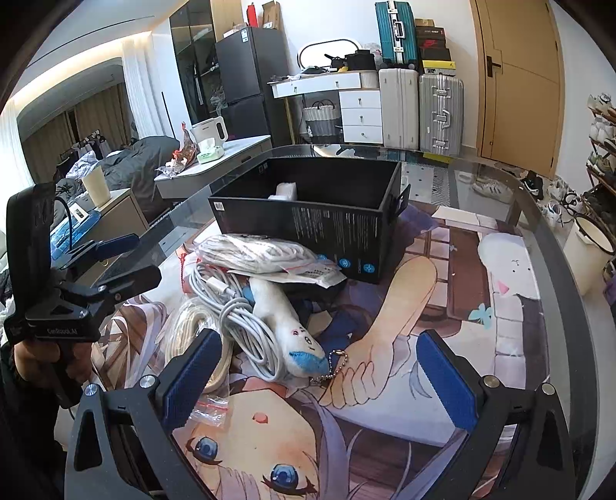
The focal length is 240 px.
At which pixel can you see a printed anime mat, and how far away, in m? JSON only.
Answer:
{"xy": [442, 307], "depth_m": 0.178}

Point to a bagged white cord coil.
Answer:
[188,330]

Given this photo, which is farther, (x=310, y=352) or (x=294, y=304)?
(x=294, y=304)

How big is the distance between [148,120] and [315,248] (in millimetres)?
3843

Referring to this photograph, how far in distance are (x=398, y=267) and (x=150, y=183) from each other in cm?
189.9

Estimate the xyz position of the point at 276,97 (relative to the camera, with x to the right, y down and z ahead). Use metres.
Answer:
(-0.408, -1.591, 1.778)

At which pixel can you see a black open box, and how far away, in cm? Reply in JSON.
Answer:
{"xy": [308, 215], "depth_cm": 18.5}

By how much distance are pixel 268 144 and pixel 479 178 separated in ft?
3.963

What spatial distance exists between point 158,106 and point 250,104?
1.833 m

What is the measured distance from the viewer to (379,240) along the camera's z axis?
173 millimetres

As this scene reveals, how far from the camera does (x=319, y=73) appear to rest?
1.521 metres

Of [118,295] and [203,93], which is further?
[203,93]

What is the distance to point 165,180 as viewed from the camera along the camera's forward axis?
1.075 m

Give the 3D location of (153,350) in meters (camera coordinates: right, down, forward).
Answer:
(-0.159, 0.080, 0.173)

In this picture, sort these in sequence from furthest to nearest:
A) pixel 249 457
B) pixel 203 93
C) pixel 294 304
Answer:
pixel 203 93, pixel 294 304, pixel 249 457

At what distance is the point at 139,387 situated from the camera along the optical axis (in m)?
0.055

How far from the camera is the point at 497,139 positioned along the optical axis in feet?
4.927

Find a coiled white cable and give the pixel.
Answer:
(246, 327)

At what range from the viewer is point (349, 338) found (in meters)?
0.171

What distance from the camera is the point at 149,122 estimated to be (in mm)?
2260

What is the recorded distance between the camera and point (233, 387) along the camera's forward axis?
148mm
